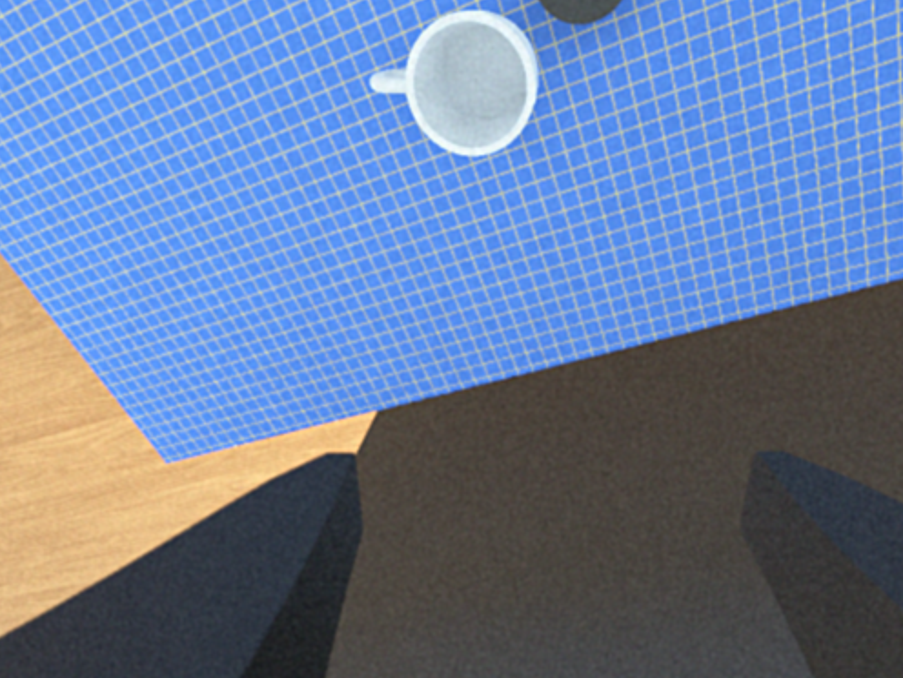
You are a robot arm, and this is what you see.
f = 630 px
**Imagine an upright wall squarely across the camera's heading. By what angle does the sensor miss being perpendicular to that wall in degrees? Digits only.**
30

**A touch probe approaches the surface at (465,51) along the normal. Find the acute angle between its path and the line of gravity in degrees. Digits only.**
0

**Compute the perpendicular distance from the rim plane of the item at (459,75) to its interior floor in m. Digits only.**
0.07

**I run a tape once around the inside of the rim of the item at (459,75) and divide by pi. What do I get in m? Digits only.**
0.07

